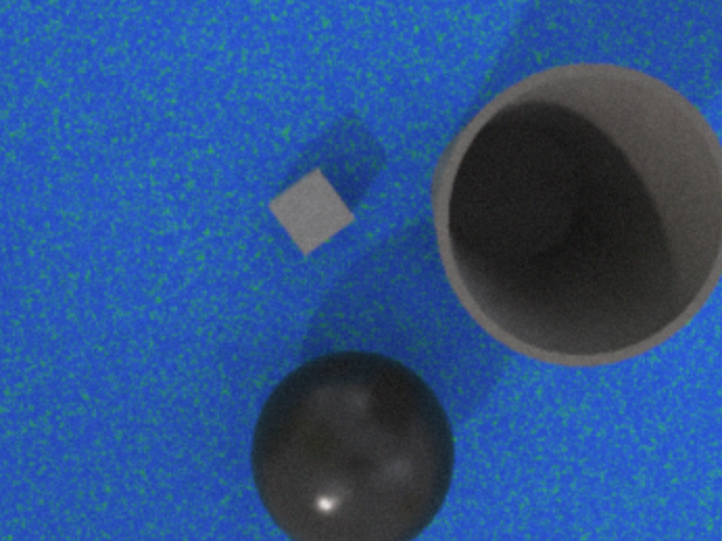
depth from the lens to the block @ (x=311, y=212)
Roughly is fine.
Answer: Around 12 inches
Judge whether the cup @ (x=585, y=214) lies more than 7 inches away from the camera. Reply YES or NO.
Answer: YES
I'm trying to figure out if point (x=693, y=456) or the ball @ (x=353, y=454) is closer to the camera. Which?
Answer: The ball @ (x=353, y=454)
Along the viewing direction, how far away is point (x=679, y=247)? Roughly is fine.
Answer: Around 10 inches
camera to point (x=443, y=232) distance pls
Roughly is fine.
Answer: Around 9 inches
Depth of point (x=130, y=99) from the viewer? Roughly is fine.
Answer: Around 12 inches
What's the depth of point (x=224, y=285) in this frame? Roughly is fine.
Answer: Around 13 inches
